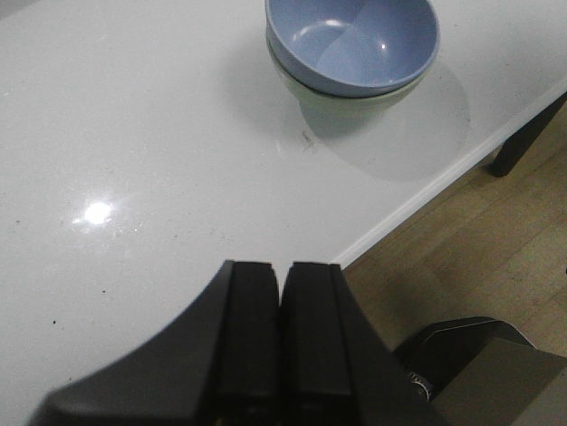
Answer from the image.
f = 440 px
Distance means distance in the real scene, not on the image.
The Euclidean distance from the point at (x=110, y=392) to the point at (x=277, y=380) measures 3 centimetres.
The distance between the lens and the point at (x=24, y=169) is 37 centimetres.
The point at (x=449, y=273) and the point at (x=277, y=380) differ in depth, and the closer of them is the point at (x=277, y=380).
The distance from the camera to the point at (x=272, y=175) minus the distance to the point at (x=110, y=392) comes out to 29 centimetres.
